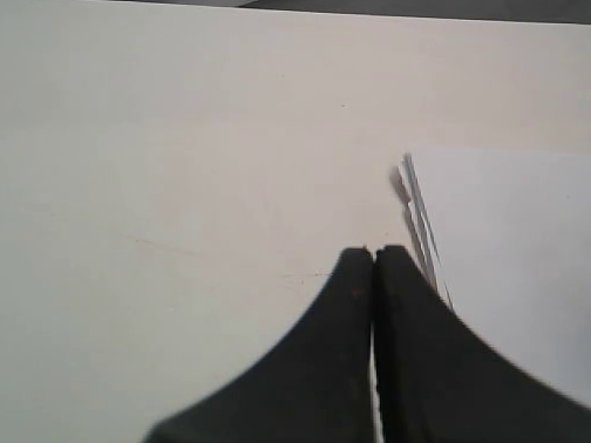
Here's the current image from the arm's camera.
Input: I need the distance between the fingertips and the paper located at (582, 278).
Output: 27.7cm
